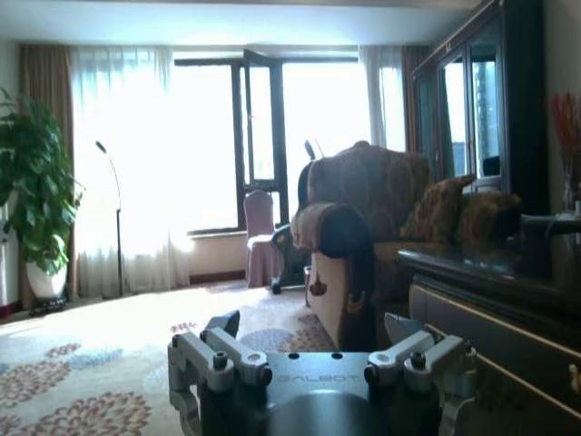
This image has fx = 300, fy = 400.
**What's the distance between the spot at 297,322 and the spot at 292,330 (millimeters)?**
approximately 158 millimeters

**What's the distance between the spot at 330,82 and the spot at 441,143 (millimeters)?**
approximately 1655 millimeters

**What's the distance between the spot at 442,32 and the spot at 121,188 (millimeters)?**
approximately 4330 millimeters

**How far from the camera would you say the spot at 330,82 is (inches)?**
approximately 167.6 inches

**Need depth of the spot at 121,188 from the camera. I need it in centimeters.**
approximately 369.6 centimeters

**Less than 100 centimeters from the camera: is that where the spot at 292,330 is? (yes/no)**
no

